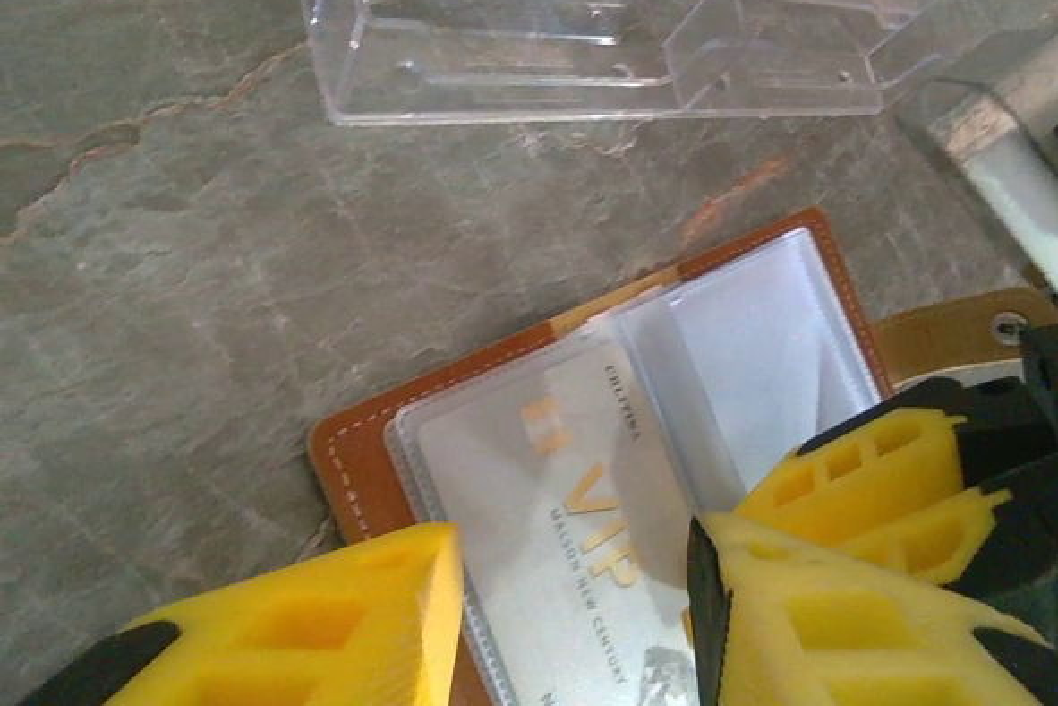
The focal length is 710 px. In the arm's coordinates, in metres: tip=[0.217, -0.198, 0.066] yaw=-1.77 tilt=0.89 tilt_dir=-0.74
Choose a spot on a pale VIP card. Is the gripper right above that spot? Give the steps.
Pale VIP card: pixel (546, 464)
Spot straight below the gripper: (424, 534)
Error right in the image ≈ 0.024 m
Error up in the image ≈ 0.014 m
Image right, in the arm's axes = (cos(yaw), sin(yaw)) = (cos(-1.77), sin(-1.77)) = (-0.198, -0.980)
Image up, in the arm's axes = (-sin(yaw), cos(yaw)) = (0.980, -0.198)
Move = error right × image right + error up × image up = 0.024 × (-0.198, -0.980) + 0.014 × (0.980, -0.198) = (0.009, -0.026) m
Target = tip + move = (0.217, -0.198) + (0.009, -0.026) = (0.226, -0.224) m
Length of the move = √(0.009² + (-0.026)²) = 0.028 m
Lined up (within 0.02 m)? 0.028 ≥ 0.02, so no
